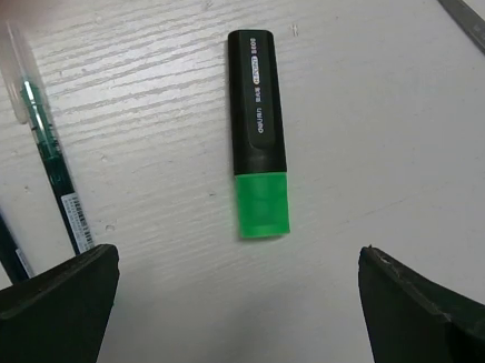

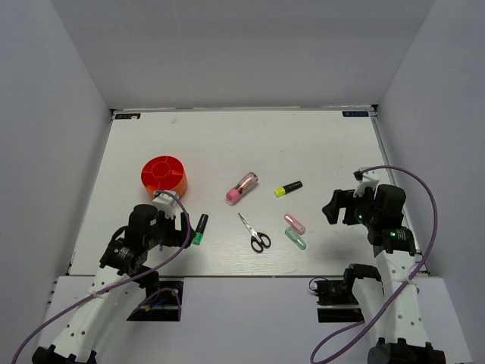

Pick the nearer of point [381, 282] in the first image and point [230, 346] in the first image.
point [381, 282] in the first image
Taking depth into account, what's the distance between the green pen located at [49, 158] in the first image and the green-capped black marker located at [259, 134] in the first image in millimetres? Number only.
101
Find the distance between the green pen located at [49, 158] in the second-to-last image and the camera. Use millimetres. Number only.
206
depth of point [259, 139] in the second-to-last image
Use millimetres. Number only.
219
